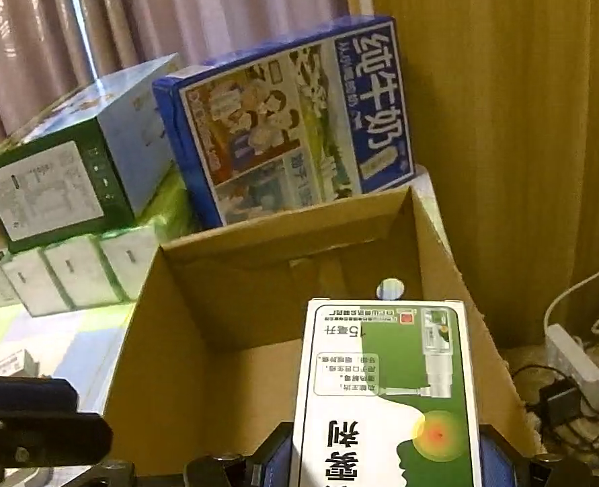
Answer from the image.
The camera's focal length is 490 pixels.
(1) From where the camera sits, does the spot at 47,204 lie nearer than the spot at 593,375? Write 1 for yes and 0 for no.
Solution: 1
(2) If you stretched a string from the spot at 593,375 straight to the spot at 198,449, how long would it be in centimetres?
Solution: Approximately 55.9 cm
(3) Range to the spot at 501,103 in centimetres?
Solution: Approximately 66.0 cm
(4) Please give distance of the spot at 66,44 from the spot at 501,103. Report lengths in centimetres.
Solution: Approximately 133.8 cm
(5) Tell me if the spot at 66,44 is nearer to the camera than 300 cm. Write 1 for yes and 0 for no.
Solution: 1
